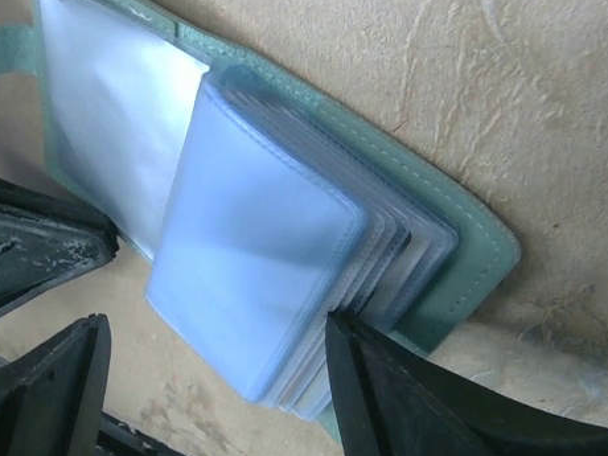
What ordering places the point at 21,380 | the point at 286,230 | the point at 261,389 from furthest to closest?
1. the point at 261,389
2. the point at 286,230
3. the point at 21,380

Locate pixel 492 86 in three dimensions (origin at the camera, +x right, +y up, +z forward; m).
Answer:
(0.038, 0.029, 0.122)

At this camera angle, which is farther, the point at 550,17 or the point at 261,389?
the point at 261,389

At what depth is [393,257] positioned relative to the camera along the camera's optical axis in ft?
0.451

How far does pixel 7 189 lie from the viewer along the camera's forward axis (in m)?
0.204

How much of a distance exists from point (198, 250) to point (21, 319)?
23.1 centimetres

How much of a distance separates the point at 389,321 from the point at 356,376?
0.036 metres

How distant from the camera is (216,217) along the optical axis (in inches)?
6.13

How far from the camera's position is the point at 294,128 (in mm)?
141

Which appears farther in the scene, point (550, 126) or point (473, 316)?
point (473, 316)

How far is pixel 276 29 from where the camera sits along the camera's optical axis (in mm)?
142

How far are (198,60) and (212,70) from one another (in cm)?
1.1

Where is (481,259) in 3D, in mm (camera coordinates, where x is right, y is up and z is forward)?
(40, -7, 138)

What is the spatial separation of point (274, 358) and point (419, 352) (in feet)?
0.131

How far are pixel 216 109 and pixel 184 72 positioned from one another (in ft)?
0.092

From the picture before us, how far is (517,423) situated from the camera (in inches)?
3.11

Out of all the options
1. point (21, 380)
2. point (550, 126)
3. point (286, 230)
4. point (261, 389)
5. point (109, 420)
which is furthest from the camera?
point (109, 420)

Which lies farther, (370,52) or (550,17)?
(370,52)

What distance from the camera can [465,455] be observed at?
68 millimetres

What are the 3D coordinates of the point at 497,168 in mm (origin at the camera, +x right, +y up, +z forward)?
(41, 13, 130)

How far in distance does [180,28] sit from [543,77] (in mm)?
92

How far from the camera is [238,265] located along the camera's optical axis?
0.158 metres

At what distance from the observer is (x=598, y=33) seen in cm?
10.8
